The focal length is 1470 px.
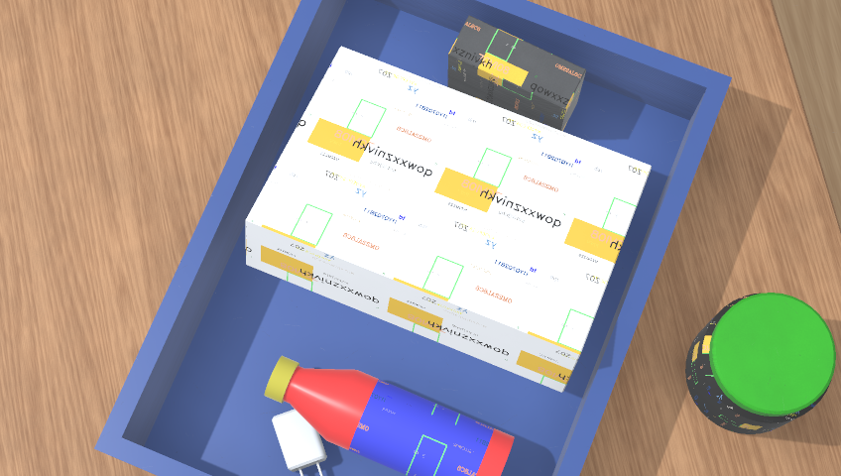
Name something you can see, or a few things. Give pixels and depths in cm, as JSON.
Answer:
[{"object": "bottle", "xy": [389, 422], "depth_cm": 98.1}]

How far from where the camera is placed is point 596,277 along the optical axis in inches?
38.28

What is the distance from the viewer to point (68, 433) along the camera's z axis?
3.421 feet

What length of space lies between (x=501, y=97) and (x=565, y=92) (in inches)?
2.28

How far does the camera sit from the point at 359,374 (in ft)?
3.283

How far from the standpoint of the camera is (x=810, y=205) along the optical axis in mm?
1075

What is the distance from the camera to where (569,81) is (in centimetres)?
102.1

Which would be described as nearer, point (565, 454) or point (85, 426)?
point (565, 454)

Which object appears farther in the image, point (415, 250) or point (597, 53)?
point (597, 53)

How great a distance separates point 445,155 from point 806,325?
10.43 inches

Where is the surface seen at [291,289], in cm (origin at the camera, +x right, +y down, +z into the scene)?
(-9.3, 3.7, 106.2)

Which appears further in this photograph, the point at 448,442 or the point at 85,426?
the point at 85,426

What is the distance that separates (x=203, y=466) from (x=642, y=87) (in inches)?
16.29

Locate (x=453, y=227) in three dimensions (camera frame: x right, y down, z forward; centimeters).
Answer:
(2.2, -0.7, 98.0)

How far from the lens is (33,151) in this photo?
1.093 meters

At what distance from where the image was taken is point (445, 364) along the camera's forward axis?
1048mm

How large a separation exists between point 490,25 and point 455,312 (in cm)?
21.2

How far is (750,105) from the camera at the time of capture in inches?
43.07
